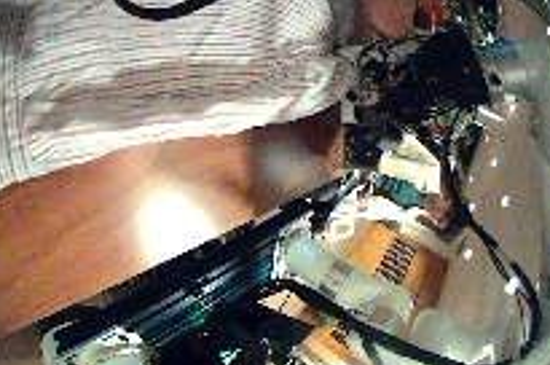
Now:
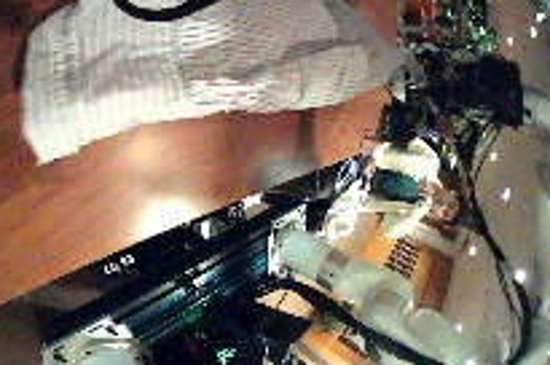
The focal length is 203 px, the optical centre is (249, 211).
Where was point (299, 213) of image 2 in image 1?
[304, 221]
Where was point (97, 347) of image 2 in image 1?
[110, 354]
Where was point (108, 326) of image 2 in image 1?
[121, 334]
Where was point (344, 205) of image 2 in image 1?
[347, 208]
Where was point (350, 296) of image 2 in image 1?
[352, 302]
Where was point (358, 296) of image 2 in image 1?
[359, 302]
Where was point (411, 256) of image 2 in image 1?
[406, 256]
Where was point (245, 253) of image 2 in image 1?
[252, 260]
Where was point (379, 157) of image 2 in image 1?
[383, 164]
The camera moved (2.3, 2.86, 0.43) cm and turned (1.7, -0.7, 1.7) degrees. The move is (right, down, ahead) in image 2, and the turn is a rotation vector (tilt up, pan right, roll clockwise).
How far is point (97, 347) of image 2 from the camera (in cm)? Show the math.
Match in image 1: (110, 354)
Lens distortion: too large to triangulate
Estimated depth ≈ 22.1 cm
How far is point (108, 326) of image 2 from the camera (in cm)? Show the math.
Match in image 1: (121, 334)
Lens distortion: too large to triangulate
Estimated depth ≈ 23.9 cm
